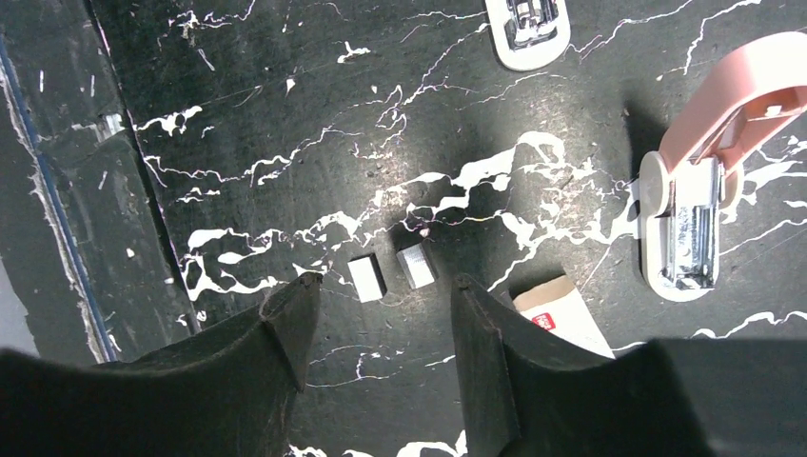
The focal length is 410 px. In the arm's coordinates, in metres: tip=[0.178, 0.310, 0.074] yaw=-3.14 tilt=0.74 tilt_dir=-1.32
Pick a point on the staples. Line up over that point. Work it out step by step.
Staples: at (416, 268)
Going straight down, the gripper lands at: (412, 250)
Offset right in the image ≈ 0.002 m
Offset up in the image ≈ -0.009 m
Image right, in the arm's axes = (cos(yaw), sin(yaw)) = (cos(-3.14), sin(-3.14)) = (-1.000, -0.002)
Image up, in the arm's axes = (-sin(yaw), cos(yaw)) = (0.002, -1.000)
Move = offset right × image right + offset up × image up = 0.002 × (-1.000, -0.002) + (-0.009) × (0.002, -1.000) = (-0.002, 0.009) m
New position = tip + move = (0.178, 0.310) + (-0.002, 0.009) = (0.176, 0.319) m
Length of the move = √((-0.002)² + 0.009²) = 0.009 m
Lined up before moving (within 0.02 m)? 0.009 < 0.02, so yes
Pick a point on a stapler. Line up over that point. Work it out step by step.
Stapler: at (525, 21)
Going straight down, the gripper lands at: (412, 250)
Offset right in the image ≈ 0.050 m
Offset up in the image ≈ 0.101 m
Image right, in the arm's axes = (cos(yaw), sin(yaw)) = (cos(-3.14), sin(-3.14)) = (-1.000, -0.002)
Image up, in the arm's axes = (-sin(yaw), cos(yaw)) = (0.002, -1.000)
Move = offset right × image right + offset up × image up = 0.050 × (-1.000, -0.002) + 0.101 × (0.002, -1.000) = (-0.050, -0.101) m
New position = tip + move = (0.178, 0.310) + (-0.050, -0.101) = (0.128, 0.209) m
Length of the move = √((-0.050)² + (-0.101)²) = 0.113 m
Lined up before moving (within 0.02 m)? 0.113 ≥ 0.02, so no
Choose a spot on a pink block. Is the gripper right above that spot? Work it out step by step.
Pink block: at (738, 90)
Going straight down, the gripper lands at: (412, 250)
Offset right in the image ≈ 0.101 m
Offset up in the image ≈ 0.061 m
Image right, in the arm's axes = (cos(yaw), sin(yaw)) = (cos(-3.14), sin(-3.14)) = (-1.000, -0.002)
Image up, in the arm's axes = (-sin(yaw), cos(yaw)) = (0.002, -1.000)
Move = offset right × image right + offset up × image up = 0.101 × (-1.000, -0.002) + 0.061 × (0.002, -1.000) = (-0.101, -0.061) m
New position = tip + move = (0.178, 0.310) + (-0.101, -0.061) = (0.077, 0.249) m
Length of the move = √((-0.101)² + (-0.061)²) = 0.118 m
Lined up (within 0.02 m)? 0.118 ≥ 0.02, so no
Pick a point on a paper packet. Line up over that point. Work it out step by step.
Paper packet: at (560, 312)
Going straight down, the gripper lands at: (412, 250)
Offset right in the image ≈ 0.068 m
Offset up in the image ≈ -0.020 m
Image right, in the arm's axes = (cos(yaw), sin(yaw)) = (cos(-3.14), sin(-3.14)) = (-1.000, -0.002)
Image up, in the arm's axes = (-sin(yaw), cos(yaw)) = (0.002, -1.000)
Move = offset right × image right + offset up × image up = 0.068 × (-1.000, -0.002) + (-0.020) × (0.002, -1.000) = (-0.068, 0.020) m
New position = tip + move = (0.178, 0.310) + (-0.068, 0.020) = (0.110, 0.330) m
Length of the move = √((-0.068)² + 0.020²) = 0.071 m
Lined up before moving (within 0.02 m)? 0.071 ≥ 0.02, so no
